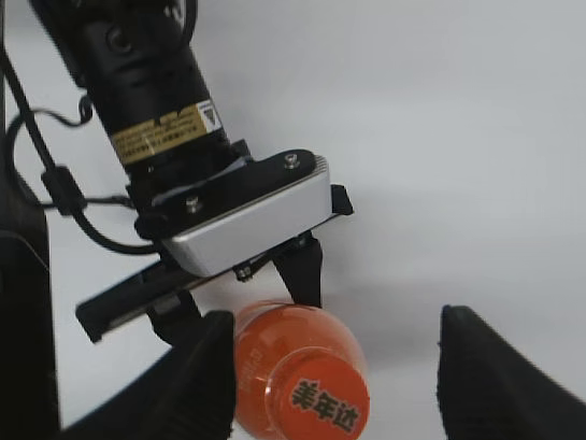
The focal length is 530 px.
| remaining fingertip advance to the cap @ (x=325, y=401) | 1 in |
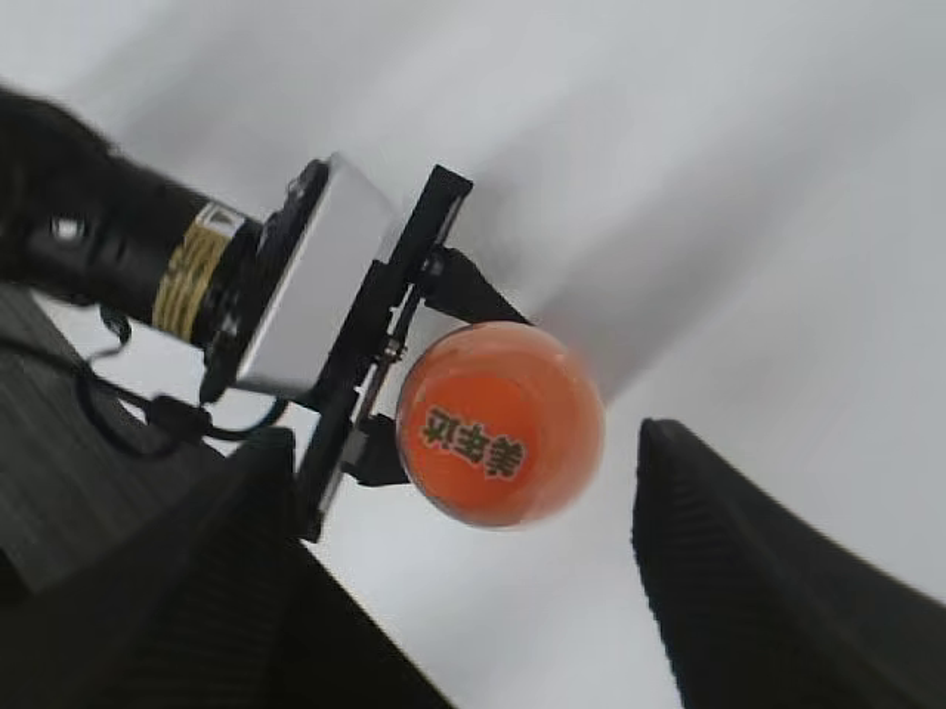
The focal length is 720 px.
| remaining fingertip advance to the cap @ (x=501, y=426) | 1 in |
